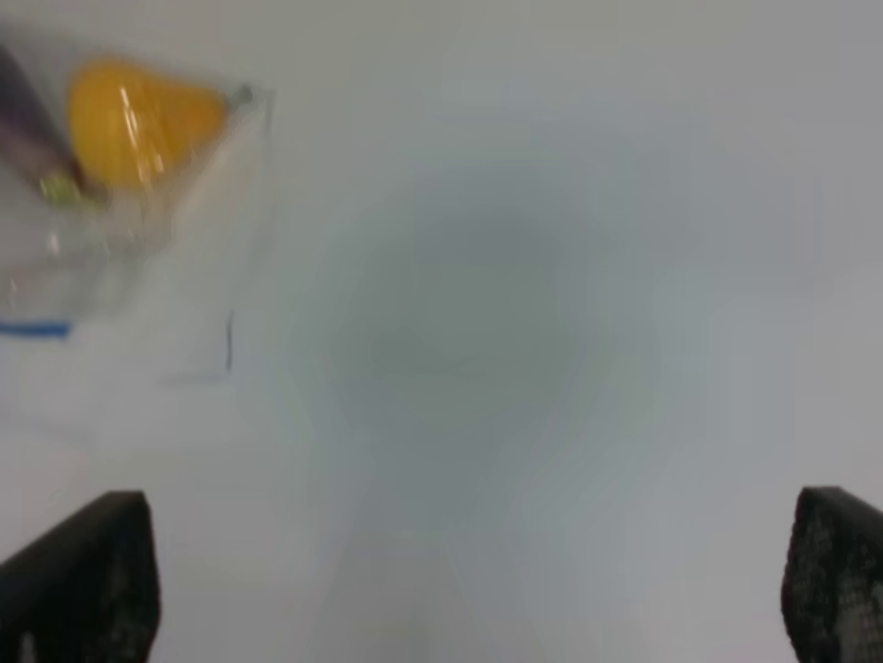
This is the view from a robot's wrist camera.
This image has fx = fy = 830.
In the approach direction, what's the distance between the fingertips and the yellow fruit at (x=115, y=118) (cm)? Leave out the unit.
36.7
Could you tell me the side and height adjustment to line the gripper up with the yellow fruit at (x=115, y=118) (cm)?
left by 17.8 / up by 1.0
